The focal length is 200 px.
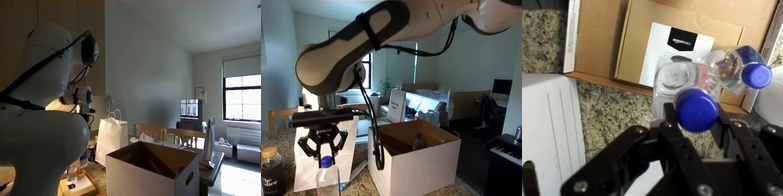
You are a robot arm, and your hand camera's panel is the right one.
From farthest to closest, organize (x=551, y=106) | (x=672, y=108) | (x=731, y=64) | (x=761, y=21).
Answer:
(x=761, y=21), (x=551, y=106), (x=731, y=64), (x=672, y=108)

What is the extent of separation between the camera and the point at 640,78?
1.377ft

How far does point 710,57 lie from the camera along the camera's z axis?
0.37m

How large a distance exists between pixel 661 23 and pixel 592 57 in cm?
16.6

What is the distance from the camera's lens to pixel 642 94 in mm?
417

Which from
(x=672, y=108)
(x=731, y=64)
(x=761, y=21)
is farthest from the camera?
(x=761, y=21)

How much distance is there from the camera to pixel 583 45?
431mm

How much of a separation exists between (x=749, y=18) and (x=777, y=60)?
0.11m

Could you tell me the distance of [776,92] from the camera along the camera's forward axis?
35.9 centimetres

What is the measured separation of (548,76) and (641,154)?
0.37 meters

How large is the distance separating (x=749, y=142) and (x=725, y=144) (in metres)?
0.03

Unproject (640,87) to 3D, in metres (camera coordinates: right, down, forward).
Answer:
(-0.025, -0.022, 0.434)

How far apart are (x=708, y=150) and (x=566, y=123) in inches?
13.25

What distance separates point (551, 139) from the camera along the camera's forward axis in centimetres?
35.5

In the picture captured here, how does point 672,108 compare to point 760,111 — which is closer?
point 672,108

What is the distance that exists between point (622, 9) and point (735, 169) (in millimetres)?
396

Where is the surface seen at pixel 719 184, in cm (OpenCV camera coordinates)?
(2.8, 3.6, 8.3)

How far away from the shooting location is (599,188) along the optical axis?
0.265 ft

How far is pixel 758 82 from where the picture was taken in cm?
23.3

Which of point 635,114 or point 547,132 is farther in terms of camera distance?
point 635,114

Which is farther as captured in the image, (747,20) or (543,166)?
(747,20)

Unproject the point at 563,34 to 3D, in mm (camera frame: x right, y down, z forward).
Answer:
(-190, -137, 432)

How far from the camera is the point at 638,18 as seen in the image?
38.9 centimetres
